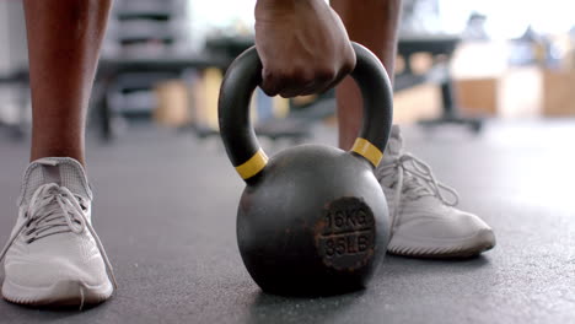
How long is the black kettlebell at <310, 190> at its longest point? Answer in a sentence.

The real-world length of the black kettlebell at <310, 190> comes to approximately 25.6 cm.

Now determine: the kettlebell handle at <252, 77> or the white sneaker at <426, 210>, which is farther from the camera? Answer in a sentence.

In terms of distance to the camera, between the kettlebell handle at <252, 77> and the white sneaker at <426, 210> the larger belongs to the white sneaker.

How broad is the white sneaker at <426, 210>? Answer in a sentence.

The white sneaker at <426, 210> is approximately 10.6 cm in width.

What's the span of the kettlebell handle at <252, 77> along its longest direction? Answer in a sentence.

Lengthwise, the kettlebell handle at <252, 77> comes in at around 17.6 cm.

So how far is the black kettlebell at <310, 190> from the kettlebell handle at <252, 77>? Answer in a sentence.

Going straight from the black kettlebell at <310, 190> to the kettlebell handle at <252, 77> covers 12.6 cm.

